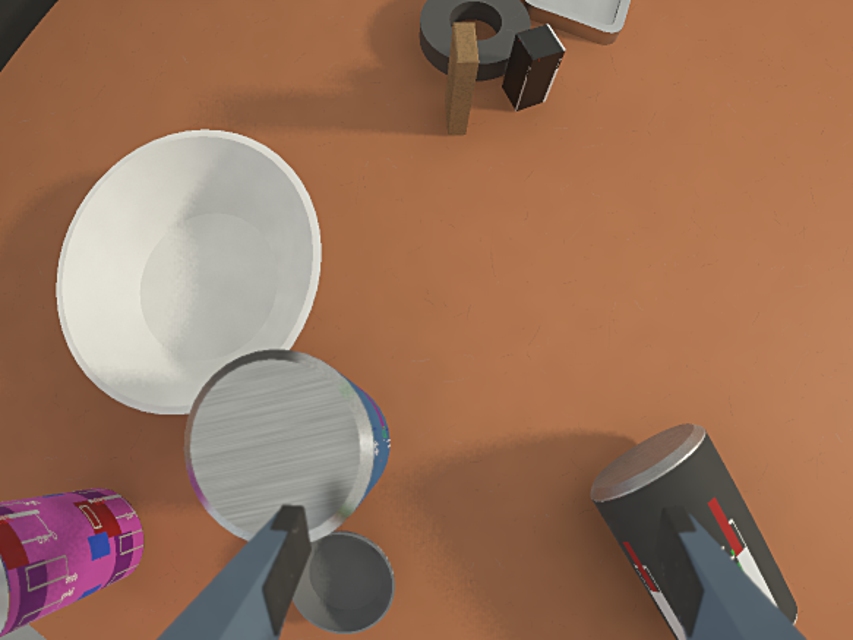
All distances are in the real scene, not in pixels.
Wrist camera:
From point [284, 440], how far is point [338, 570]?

13.8 cm

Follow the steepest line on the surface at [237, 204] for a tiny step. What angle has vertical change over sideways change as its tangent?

58°

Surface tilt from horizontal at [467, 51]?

0°

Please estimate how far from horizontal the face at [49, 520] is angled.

90°

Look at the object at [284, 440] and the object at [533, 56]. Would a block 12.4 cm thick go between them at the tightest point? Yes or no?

Yes

